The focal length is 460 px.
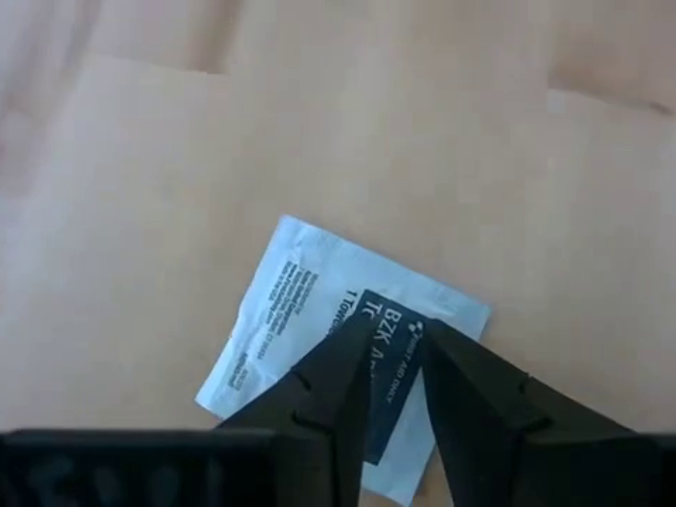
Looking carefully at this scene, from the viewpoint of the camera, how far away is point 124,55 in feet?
0.449

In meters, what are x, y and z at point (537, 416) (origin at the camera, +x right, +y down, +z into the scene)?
(0.027, 0.022, 0.061)

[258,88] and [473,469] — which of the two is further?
[258,88]

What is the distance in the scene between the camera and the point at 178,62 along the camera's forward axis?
135mm

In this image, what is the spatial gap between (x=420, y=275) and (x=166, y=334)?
6.7 centimetres

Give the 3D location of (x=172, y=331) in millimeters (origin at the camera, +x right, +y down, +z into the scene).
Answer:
(-43, 20, 120)

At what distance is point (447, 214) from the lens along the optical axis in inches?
4.69

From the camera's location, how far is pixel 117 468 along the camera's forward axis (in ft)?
0.119

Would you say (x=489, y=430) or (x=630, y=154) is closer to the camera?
(x=489, y=430)

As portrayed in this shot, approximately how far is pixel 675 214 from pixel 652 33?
0.052 m

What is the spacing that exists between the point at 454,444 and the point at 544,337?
0.145 ft

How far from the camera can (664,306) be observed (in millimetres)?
110

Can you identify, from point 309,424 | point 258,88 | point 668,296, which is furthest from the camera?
point 258,88

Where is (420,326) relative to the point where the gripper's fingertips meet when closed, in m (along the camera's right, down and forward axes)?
(0.008, -0.002, 0.004)

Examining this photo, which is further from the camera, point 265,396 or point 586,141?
point 586,141

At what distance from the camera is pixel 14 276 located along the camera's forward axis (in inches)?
4.96

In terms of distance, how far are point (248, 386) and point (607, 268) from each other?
0.312ft

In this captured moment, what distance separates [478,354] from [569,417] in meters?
0.024

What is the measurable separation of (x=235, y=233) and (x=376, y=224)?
0.038 meters

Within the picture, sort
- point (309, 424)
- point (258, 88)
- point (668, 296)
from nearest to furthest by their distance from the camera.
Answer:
point (309, 424), point (668, 296), point (258, 88)

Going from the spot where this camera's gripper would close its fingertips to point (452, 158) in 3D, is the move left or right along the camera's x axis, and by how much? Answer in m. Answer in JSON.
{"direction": "right", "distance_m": 0.018}

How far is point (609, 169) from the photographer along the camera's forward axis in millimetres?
117

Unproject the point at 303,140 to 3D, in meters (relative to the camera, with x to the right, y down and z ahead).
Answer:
(-0.009, -0.031, 0.127)

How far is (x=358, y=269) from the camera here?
4.61 inches

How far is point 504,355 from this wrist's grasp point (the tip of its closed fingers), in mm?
29

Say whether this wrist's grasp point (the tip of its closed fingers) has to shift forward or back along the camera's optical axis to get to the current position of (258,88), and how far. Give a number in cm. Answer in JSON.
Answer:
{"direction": "forward", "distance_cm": 2.2}

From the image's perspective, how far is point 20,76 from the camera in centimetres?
13.8
